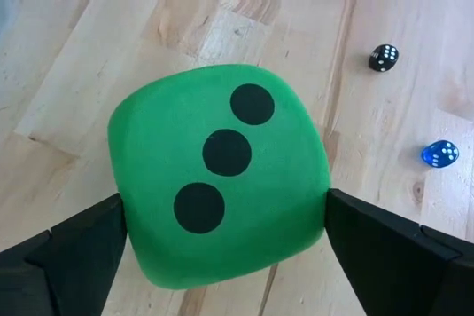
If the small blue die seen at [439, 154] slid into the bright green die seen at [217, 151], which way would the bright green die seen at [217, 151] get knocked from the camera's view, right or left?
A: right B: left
B
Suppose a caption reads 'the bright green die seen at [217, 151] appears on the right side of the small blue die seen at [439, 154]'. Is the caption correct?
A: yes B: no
B
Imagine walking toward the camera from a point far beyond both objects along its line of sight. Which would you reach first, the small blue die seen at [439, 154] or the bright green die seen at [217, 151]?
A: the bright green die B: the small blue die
B
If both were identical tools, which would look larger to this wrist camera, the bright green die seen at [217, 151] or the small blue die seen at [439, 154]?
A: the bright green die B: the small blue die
A
